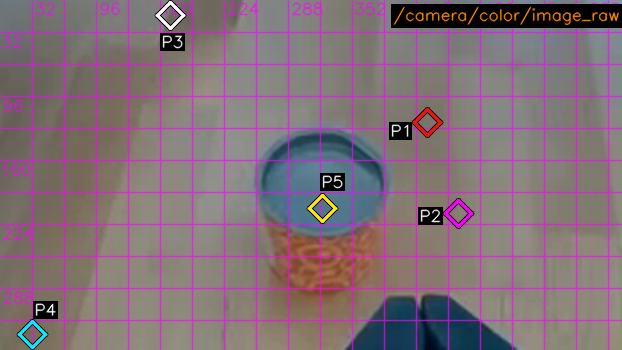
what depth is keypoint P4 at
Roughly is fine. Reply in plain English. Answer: Measured from the camera, keypoint P4 is 39 centimetres away.
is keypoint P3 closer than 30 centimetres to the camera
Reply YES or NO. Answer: NO.
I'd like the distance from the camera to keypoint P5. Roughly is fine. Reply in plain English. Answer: From the lens, keypoint P5 is about 38 centimetres away.
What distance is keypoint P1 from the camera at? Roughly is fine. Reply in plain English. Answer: Keypoint P1 appears at a camera distance of 47 centimetres.
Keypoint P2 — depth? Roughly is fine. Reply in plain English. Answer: The depth of keypoint P2 is 43 centimetres.
